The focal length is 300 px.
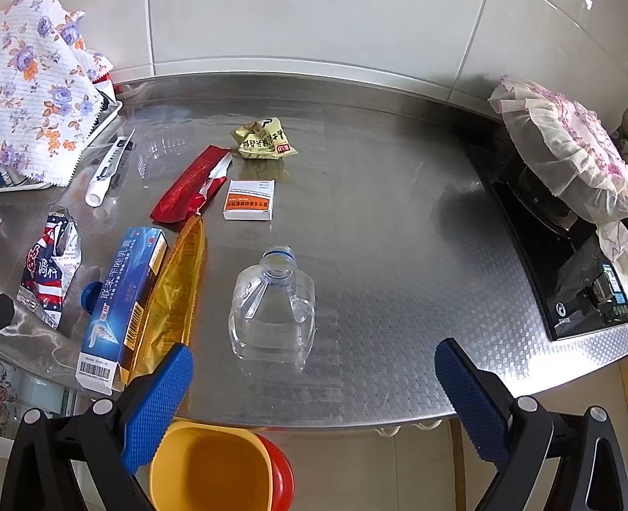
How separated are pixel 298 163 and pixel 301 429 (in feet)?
1.006

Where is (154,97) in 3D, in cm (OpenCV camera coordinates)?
(-31.9, -31.5, 46.6)

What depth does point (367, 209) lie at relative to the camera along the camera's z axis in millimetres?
336

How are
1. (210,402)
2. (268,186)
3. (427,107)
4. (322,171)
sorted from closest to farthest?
(210,402) → (268,186) → (322,171) → (427,107)

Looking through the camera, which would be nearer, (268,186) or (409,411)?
(409,411)

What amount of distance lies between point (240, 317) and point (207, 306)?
3.1cm

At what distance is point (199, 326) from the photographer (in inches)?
9.00

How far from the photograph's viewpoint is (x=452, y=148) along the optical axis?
0.471 m

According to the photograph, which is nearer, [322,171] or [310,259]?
[310,259]

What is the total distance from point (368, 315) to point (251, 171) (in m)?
0.223

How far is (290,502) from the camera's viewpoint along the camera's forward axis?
52.1 cm

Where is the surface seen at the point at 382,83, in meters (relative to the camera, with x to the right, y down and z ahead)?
(0.128, -0.321, 0.476)

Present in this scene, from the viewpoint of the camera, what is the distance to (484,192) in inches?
15.87

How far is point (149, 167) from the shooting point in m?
0.342

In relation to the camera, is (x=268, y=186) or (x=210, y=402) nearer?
(x=210, y=402)

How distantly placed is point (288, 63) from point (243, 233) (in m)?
0.355

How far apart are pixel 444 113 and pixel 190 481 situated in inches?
37.51

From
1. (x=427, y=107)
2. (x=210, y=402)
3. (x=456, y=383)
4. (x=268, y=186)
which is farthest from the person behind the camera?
(x=427, y=107)

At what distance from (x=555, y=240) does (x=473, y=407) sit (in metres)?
0.450

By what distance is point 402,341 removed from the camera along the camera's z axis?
9.58 inches

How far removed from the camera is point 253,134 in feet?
1.182

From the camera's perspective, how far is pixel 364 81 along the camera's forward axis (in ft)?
1.554

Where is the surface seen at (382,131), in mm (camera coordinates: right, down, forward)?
(116, -209, 461)
